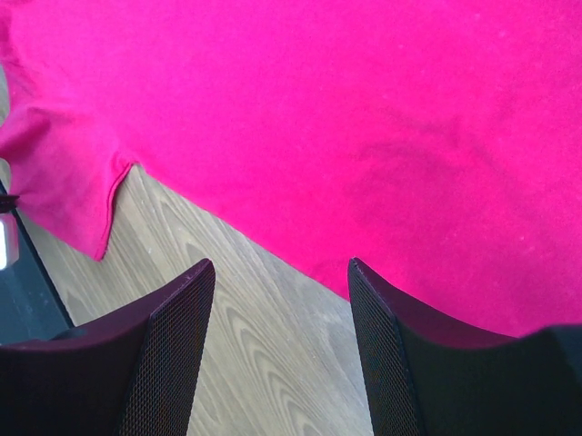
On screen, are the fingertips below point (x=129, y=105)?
Yes.

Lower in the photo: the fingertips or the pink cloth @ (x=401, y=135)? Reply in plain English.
In the photo, the fingertips appear lower than the pink cloth @ (x=401, y=135).

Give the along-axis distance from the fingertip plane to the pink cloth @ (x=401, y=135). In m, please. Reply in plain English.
Counting only the direction the gripper points, the pink cloth @ (x=401, y=135) is ahead of the jaw tips by 0.105 meters.

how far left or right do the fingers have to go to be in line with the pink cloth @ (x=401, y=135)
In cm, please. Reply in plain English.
In the left-right direction, the pink cloth @ (x=401, y=135) is displaced from the claw by 7.5 centimeters to the right.

